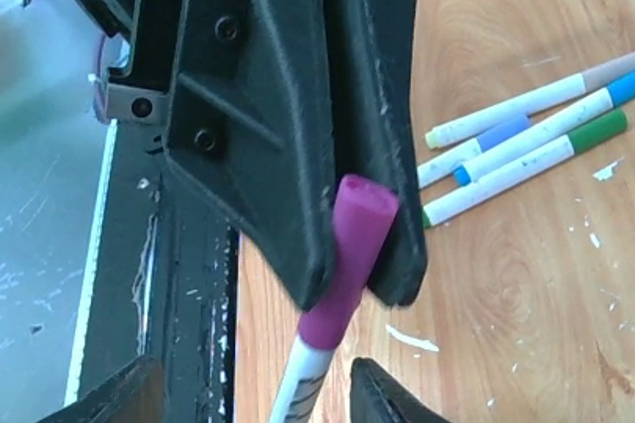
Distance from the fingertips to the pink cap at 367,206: 2.2 inches.
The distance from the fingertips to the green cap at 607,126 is 11.0 inches.
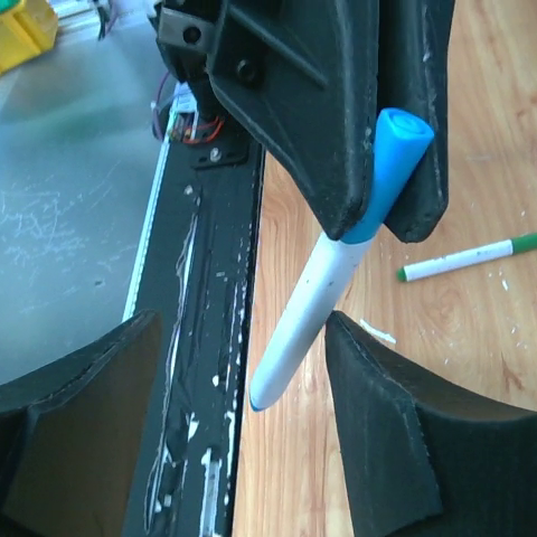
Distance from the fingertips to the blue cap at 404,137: 3.3 inches.
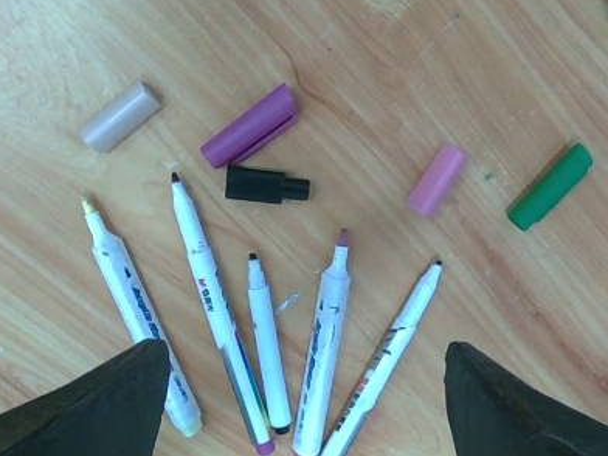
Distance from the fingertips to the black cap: 4.3 inches.
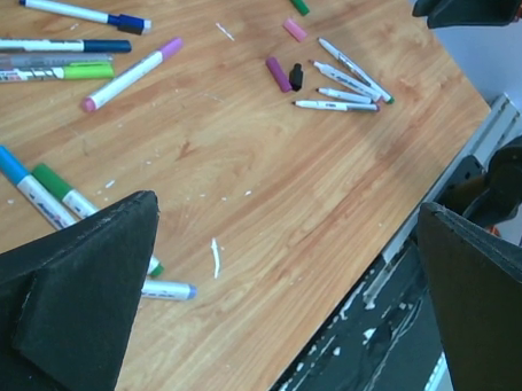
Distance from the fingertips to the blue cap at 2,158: 10.5 inches.
